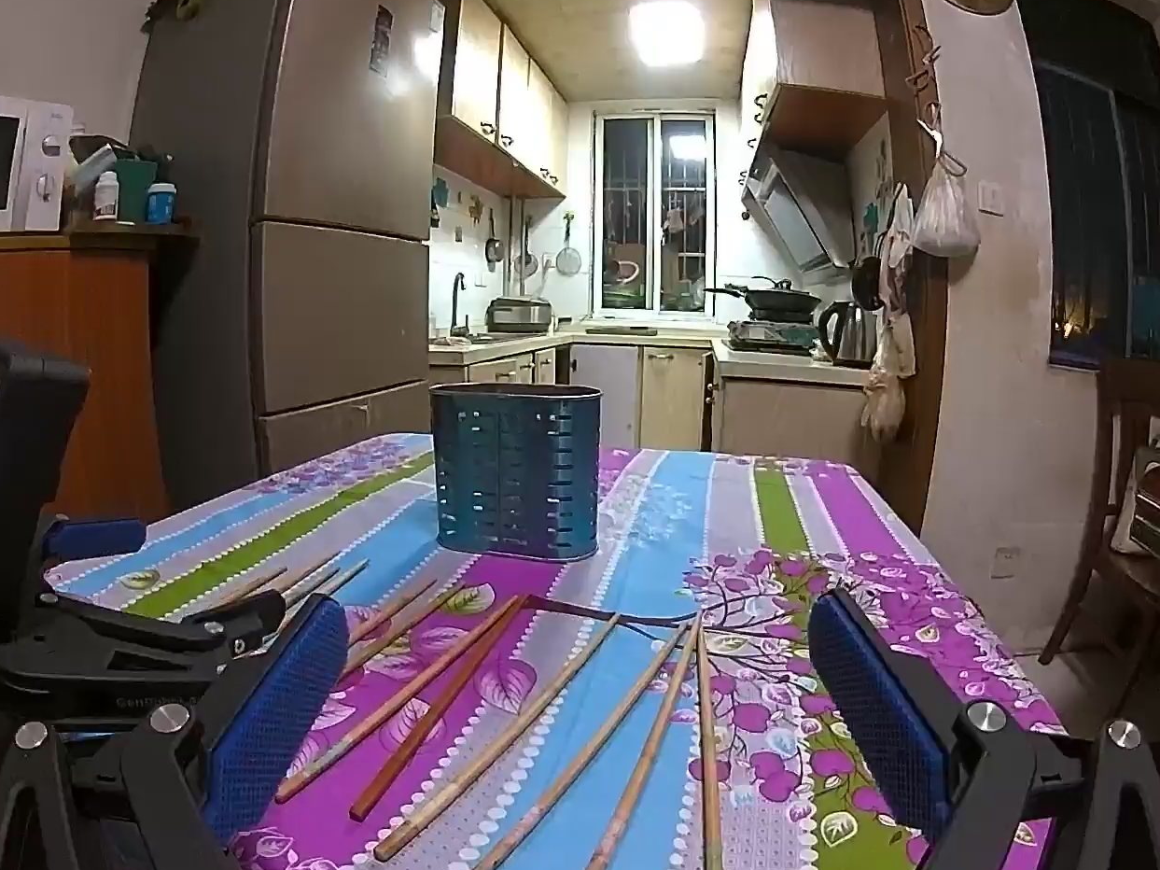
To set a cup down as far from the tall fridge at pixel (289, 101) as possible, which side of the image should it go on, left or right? right
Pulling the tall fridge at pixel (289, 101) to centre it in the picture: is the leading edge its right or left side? right
